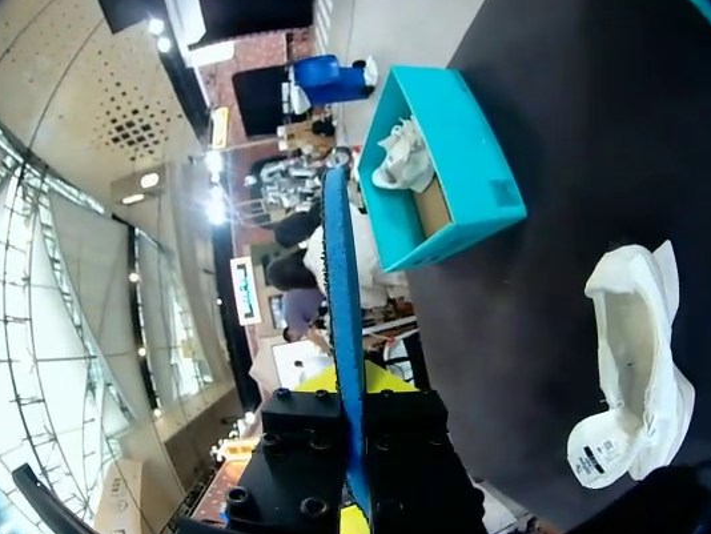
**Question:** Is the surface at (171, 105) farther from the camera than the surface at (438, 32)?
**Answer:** Yep

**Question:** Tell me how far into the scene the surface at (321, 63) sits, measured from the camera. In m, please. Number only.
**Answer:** 2.38

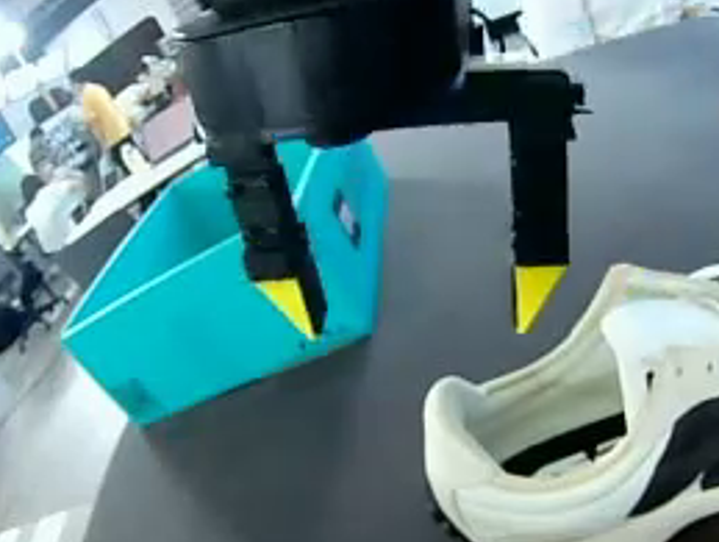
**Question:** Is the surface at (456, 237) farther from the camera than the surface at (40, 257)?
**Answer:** Nope

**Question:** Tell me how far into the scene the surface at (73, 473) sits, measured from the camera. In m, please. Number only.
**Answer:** 2.36

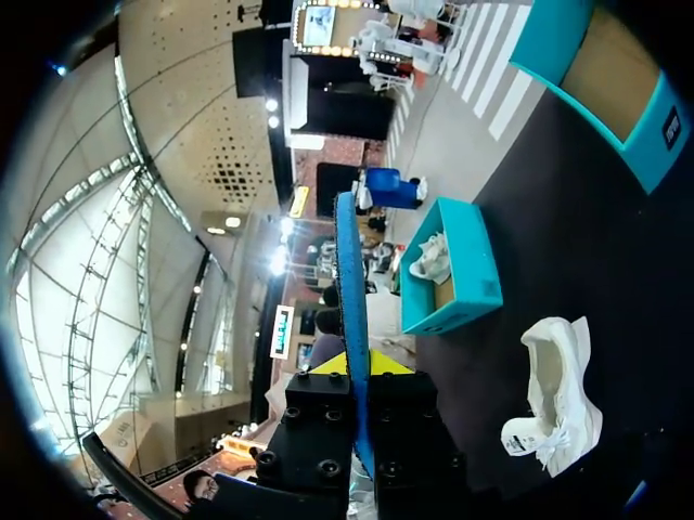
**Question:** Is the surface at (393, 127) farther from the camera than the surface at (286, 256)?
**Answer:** Nope

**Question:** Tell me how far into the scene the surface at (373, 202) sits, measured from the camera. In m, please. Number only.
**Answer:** 3.25

